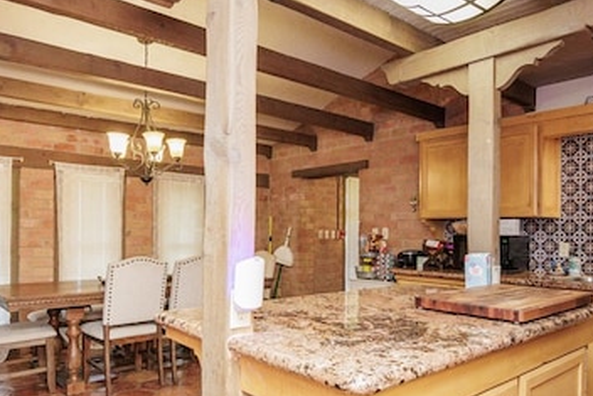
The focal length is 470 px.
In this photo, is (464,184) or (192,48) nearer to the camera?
(192,48)

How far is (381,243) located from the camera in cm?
503

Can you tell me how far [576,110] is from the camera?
3.30 meters

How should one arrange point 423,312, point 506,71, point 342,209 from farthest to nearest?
point 342,209
point 506,71
point 423,312

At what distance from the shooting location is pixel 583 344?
1806mm

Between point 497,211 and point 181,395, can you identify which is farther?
point 181,395

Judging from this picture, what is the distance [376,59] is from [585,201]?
216cm

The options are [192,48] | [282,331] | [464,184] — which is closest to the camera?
[282,331]

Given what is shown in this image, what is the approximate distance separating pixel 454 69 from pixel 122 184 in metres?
4.07

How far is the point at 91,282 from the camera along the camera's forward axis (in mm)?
4621

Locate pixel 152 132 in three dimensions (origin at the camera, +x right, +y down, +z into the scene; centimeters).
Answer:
(-106, -48, 376)

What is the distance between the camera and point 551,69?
372cm

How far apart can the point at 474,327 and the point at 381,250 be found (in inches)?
141

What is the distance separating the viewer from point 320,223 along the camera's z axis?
6146mm

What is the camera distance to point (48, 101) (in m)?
4.58

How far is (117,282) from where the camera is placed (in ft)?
12.2

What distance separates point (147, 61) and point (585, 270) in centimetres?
392

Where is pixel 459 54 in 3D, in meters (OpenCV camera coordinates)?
(1.03, -0.89, 2.95)

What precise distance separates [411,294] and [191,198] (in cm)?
443

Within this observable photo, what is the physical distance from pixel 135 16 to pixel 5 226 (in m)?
3.11

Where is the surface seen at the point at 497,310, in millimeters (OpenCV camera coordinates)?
(697, 390, 1532)

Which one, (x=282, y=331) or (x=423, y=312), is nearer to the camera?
(x=282, y=331)

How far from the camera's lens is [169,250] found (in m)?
6.01
